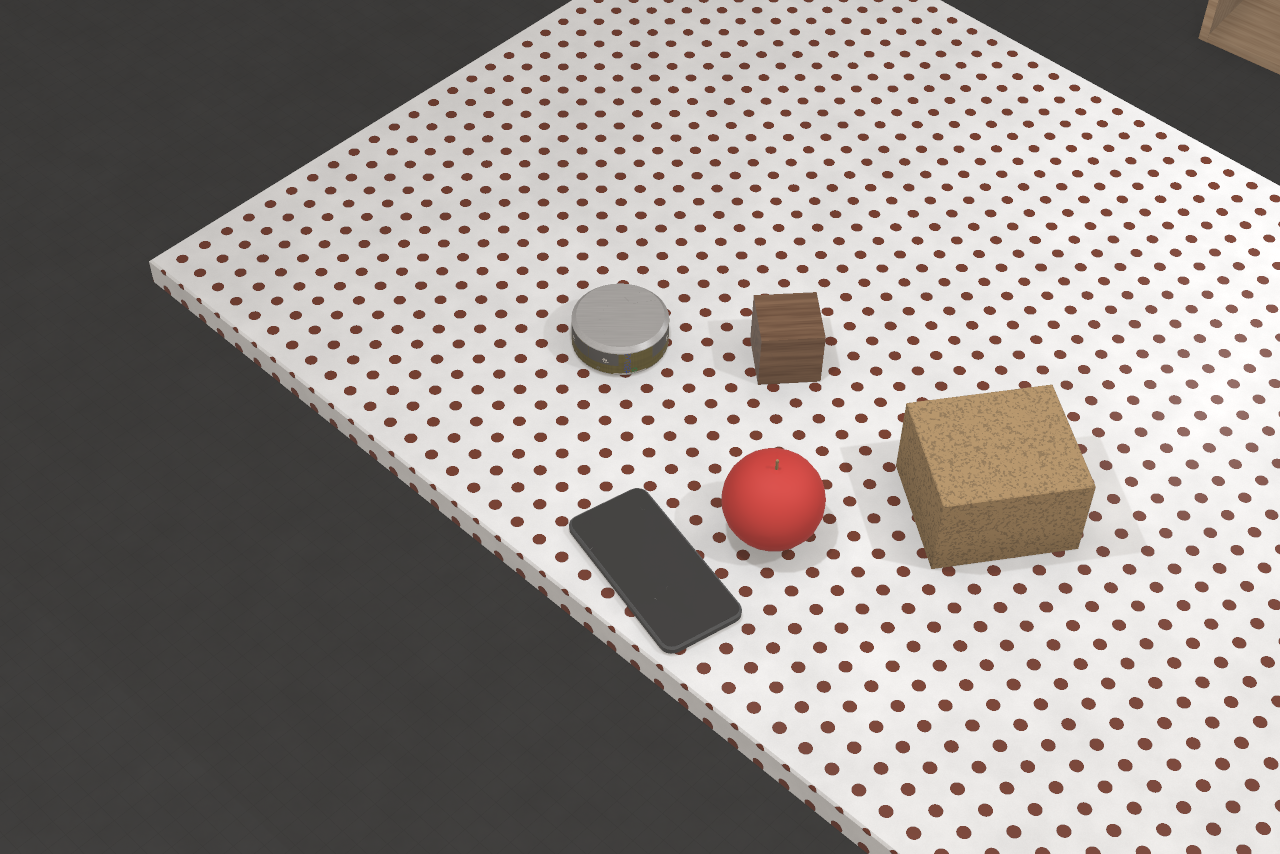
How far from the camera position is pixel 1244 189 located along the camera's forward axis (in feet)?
6.353

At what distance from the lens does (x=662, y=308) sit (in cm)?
177.2

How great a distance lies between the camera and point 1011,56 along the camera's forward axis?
81.26 inches

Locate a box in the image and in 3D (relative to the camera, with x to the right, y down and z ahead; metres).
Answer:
(993, 476), at (0.276, 0.039, 1.592)

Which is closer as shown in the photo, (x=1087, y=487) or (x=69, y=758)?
(x=1087, y=487)

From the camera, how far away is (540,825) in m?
2.338

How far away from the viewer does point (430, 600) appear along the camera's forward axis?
2546 mm

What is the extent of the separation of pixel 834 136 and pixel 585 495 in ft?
1.672

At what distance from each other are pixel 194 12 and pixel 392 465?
1.826 m

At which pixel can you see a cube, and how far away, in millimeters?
(787, 338), 1723 millimeters

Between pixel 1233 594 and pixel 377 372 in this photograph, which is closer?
pixel 1233 594

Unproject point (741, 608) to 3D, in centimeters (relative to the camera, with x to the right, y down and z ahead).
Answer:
(7.9, 14.2, 159.6)

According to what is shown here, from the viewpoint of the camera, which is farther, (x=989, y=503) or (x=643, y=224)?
(x=643, y=224)

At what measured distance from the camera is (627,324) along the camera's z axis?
1759mm

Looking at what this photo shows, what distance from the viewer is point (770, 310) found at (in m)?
1.745

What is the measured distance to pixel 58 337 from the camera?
2.836 metres

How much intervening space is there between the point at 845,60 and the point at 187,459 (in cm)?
110.6

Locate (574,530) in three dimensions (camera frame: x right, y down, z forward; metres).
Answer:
(-0.053, 0.083, 1.643)

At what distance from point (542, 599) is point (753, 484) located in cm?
99.3
